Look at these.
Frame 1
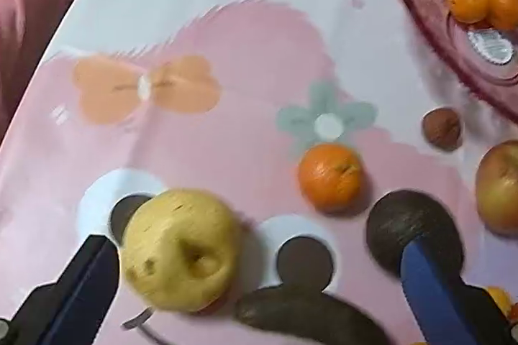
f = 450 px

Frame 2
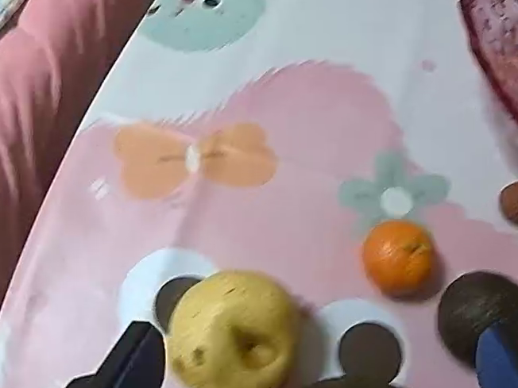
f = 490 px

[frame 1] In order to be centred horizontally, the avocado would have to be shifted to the left.
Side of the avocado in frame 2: right.
